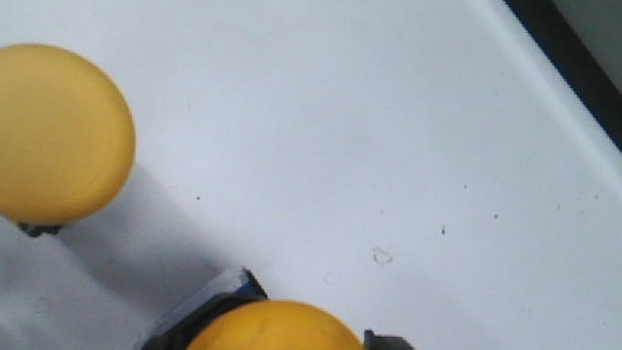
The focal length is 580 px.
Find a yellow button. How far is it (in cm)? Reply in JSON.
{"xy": [39, 139], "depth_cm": 12.4}
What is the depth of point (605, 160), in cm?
26.7
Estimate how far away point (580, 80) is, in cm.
26.0
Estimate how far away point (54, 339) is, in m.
0.20
